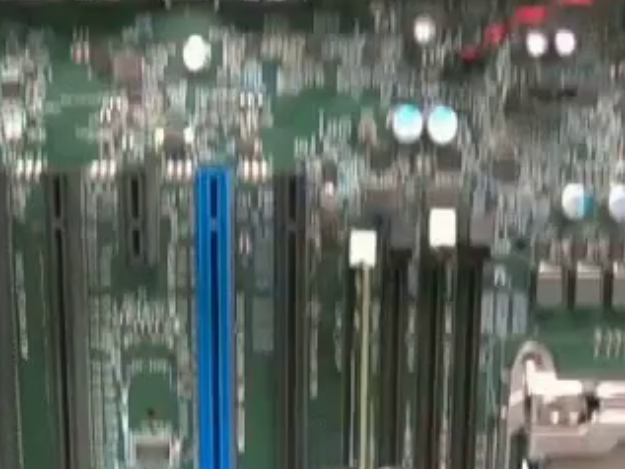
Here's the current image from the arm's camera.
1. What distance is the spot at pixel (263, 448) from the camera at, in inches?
8.7
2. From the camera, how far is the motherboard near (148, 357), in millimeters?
218
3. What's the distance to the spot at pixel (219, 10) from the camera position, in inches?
8.2
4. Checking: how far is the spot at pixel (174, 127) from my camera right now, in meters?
0.210
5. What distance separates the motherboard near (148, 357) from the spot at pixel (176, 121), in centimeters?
6.6
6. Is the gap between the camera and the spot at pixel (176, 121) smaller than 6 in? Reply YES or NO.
NO.
